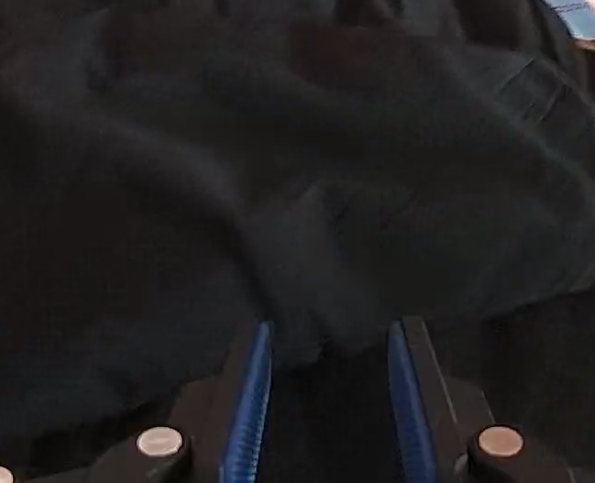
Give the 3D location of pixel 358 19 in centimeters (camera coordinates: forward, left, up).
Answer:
(27.0, -3.0, 11.2)

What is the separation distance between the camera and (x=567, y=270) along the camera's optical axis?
21.0cm

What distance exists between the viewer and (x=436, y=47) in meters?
0.217

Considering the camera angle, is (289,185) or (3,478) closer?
(3,478)

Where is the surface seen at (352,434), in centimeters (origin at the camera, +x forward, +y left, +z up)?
(17.9, -1.8, -6.5)

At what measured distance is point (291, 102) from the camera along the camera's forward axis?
0.190 meters

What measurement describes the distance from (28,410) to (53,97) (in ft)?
0.315

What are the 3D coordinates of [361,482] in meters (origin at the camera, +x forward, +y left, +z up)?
(0.170, -0.020, -0.078)

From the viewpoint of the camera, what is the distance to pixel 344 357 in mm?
193

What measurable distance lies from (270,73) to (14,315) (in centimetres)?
11.8

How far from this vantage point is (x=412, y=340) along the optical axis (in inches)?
4.17

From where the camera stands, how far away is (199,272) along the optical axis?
0.508 ft

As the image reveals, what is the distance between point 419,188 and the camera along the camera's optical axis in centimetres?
18.9

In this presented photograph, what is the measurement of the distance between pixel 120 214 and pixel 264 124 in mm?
58

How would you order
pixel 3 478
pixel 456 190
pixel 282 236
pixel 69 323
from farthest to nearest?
pixel 456 190 > pixel 282 236 > pixel 69 323 > pixel 3 478

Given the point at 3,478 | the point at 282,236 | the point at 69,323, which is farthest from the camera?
the point at 282,236

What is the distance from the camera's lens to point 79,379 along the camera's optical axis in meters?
0.146

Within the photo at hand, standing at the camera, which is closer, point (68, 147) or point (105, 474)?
point (105, 474)

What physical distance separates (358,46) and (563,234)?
0.361 feet

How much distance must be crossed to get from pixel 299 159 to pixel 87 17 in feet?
0.324

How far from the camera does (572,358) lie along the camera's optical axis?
201 mm

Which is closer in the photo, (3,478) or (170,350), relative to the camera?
(3,478)

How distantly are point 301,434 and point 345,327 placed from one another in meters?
0.041
